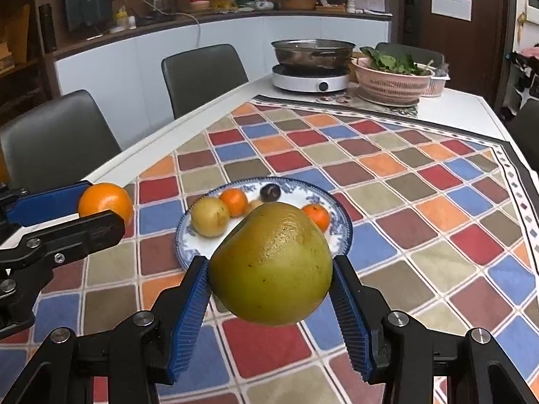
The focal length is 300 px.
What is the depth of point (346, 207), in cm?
40.9
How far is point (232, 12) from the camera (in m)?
1.69
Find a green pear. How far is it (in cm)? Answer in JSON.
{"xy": [271, 268], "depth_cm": 9.5}
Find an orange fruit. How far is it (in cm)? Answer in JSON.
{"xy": [104, 195], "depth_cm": 13.7}
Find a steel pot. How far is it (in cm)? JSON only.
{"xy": [293, 53], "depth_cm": 80.6}
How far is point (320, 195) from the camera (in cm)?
41.4
